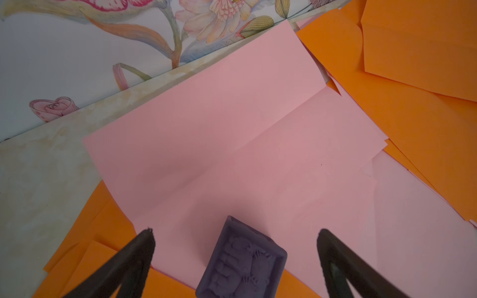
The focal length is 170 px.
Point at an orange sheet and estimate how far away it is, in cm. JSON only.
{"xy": [431, 134], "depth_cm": 20.7}
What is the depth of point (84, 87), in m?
0.22
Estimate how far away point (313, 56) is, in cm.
24.9
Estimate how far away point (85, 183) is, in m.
0.20
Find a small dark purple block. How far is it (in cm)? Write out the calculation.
Location: (244, 270)
Edges: (211, 255), (278, 284)
Size in pixels = sqrt((278 - 211)^2 + (284 - 255)^2) = 73 px
True size ≈ 5.5 cm
Depth = focal length * true size / size in pixels = 170 * 5.5 / 73 = 12.8 cm
